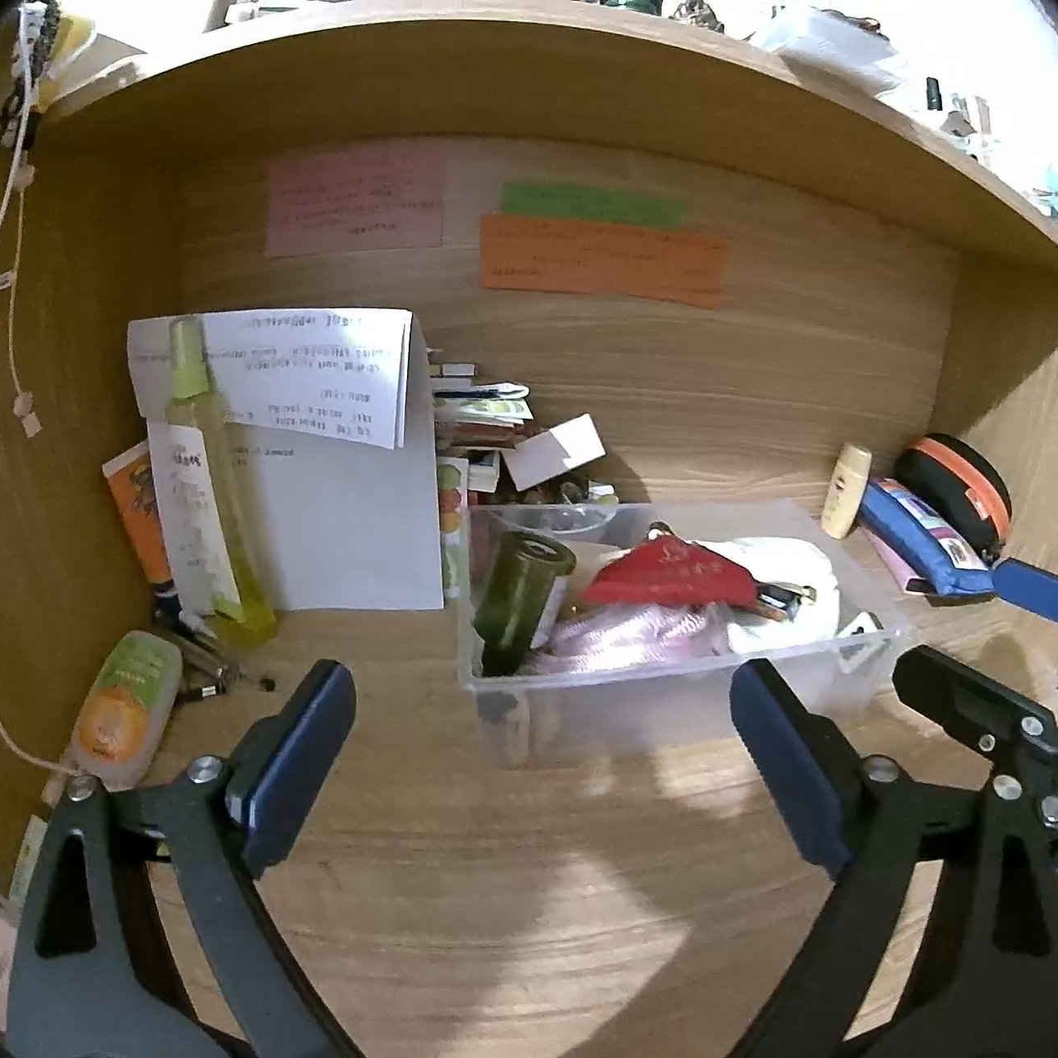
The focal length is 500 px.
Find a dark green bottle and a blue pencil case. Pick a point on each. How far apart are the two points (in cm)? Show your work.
Dark green bottle: pixel (524, 599), depth ≈ 23.9 cm
Blue pencil case: pixel (928, 537), depth ≈ 36.6 cm
Offset in the image plane ≈ 36.8 cm
Depth offset = 36.6 - 23.9 = 12.7 cm
Distance = √(offset in the image plane² + depth offset²) = √(36.8² + 12.7²) = 38.9 cm
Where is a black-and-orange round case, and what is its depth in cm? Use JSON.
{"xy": [956, 489], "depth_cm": 37.1}
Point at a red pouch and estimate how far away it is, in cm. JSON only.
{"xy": [666, 574], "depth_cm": 23.1}
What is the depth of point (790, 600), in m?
0.252
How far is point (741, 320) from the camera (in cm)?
40.1
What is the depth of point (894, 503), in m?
0.418
